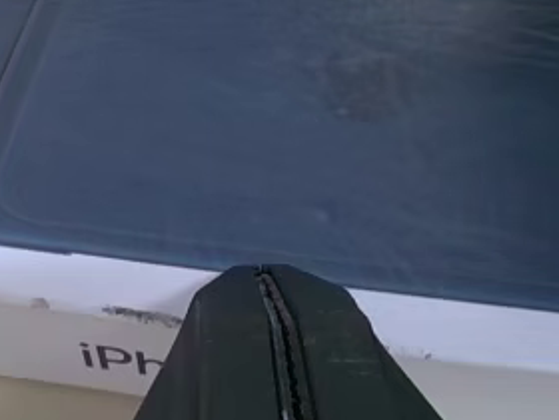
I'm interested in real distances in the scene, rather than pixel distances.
So how far is pixel (336, 255) from pixel (278, 23)? Roughly is fine. Use a full sentence.
=> From pixel (336, 255) to pixel (278, 23) it is 2 in.
which of pixel (278, 23) and pixel (254, 407) does the camera see from farther away
Use a full sentence.
=> Comparing pixel (254, 407) and pixel (278, 23), the more distant object is pixel (278, 23).
Between pixel (534, 155) and pixel (164, 265), what's the distance? Roughly is fine. Use a full sentence.
=> The straight-line distance between pixel (534, 155) and pixel (164, 265) is 2 in.
Pixel (534, 155) is less than 8 in from camera, true? Yes or no?
=> Yes
